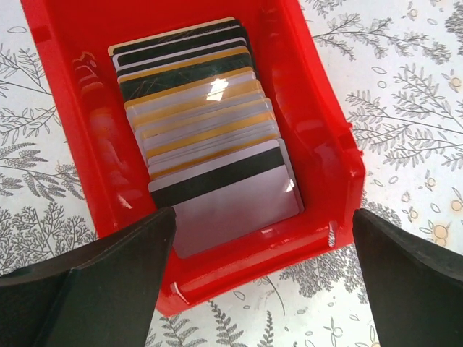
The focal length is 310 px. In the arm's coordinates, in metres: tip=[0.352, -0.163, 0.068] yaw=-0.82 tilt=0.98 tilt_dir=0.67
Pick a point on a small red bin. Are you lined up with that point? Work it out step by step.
Small red bin: at (320, 234)
Where the gripper would land if lowered vertically: (256, 214)
Offset right in the image ≈ 0.035 m
Offset up in the image ≈ -0.011 m
Image right, in the arm's axes = (cos(yaw), sin(yaw)) = (cos(-0.82), sin(-0.82)) = (0.682, -0.731)
Image up, in the arm's axes = (-sin(yaw), cos(yaw)) = (0.731, 0.682)
Move = offset right · image right + offset up · image up = 0.035 · (0.682, -0.731) + (-0.011) · (0.731, 0.682) = (0.016, -0.033) m
Goal = tip + move = (0.352, -0.163) + (0.016, -0.033) = (0.368, -0.196) m
Distance to move = √(0.016² + (-0.033)²) = 0.037 m
Lined up (within 0.02 m)? 0.037 ≥ 0.02, so no
